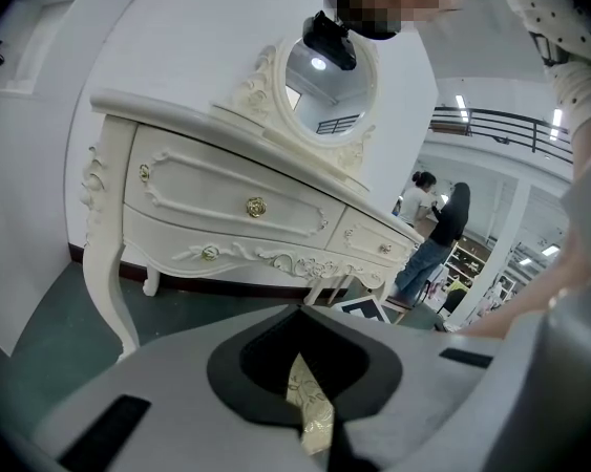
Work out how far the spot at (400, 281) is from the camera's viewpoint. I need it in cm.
Around 146 centimeters.

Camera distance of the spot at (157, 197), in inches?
Around 7 inches.

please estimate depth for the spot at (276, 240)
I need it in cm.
Around 31 centimeters.

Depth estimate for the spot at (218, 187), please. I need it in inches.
Around 8 inches.

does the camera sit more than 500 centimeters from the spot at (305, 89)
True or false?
False.

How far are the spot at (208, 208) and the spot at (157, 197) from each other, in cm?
Around 7 centimeters.

